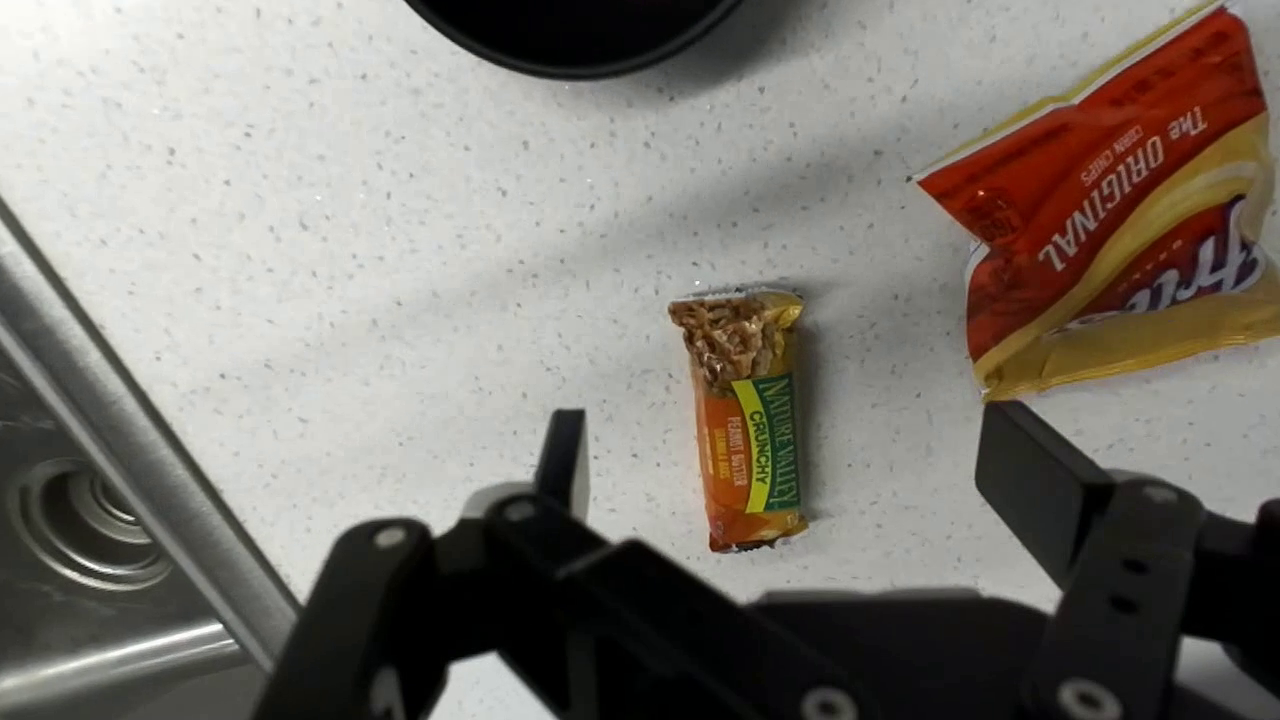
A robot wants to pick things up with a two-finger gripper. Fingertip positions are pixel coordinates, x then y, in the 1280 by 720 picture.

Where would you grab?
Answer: [[670, 428], [816, 407]]

